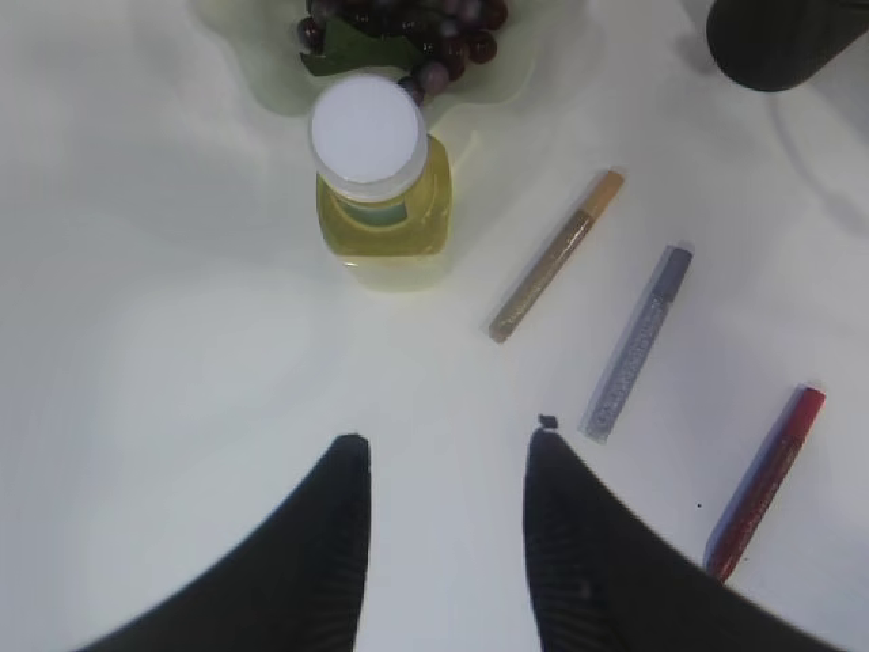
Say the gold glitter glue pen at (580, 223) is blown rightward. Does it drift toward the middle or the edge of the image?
The edge.
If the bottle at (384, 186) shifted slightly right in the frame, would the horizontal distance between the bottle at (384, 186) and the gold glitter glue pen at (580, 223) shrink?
Yes.
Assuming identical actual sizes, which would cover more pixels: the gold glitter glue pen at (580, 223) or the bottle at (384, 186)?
The bottle.
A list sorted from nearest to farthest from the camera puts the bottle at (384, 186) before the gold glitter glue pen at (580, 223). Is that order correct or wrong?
Correct.
